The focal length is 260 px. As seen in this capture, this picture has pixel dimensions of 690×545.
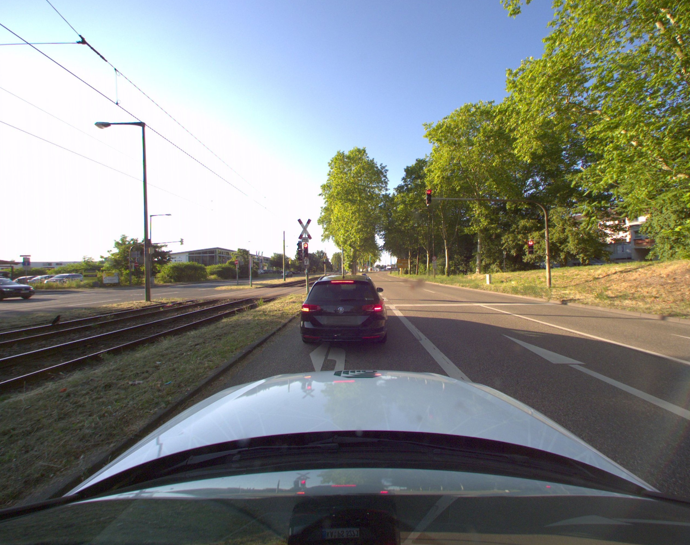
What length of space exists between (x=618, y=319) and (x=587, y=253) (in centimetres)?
2042

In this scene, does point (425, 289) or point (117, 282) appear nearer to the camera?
point (425, 289)

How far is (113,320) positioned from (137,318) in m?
1.19

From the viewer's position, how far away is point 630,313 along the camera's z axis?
28.1 feet

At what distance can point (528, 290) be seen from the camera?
14183mm

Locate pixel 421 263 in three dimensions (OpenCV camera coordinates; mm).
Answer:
(21636, -2519, 74079)

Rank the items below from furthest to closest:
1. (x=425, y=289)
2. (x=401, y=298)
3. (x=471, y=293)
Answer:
(x=425, y=289), (x=471, y=293), (x=401, y=298)

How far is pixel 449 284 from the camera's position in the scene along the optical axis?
26243mm

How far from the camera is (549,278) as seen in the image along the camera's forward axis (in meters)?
14.8

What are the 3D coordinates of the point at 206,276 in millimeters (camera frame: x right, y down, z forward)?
(-28093, 735, 54681)

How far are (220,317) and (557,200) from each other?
31.2m

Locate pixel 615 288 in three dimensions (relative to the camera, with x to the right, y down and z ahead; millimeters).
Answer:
(12781, 724, 12136)

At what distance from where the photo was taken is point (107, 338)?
7.00m

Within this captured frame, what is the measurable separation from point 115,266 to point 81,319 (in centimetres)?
3575

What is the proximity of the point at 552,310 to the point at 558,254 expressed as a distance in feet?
76.4

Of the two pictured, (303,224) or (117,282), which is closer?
(303,224)

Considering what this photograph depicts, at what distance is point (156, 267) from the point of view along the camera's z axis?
4320 cm

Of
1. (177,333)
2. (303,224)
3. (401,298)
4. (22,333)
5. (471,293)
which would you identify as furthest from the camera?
(471,293)

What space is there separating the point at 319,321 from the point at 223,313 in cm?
798

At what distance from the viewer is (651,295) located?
10.0 metres

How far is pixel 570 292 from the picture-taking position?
42.1 ft

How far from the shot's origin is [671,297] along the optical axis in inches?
373

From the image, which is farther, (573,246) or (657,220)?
(573,246)
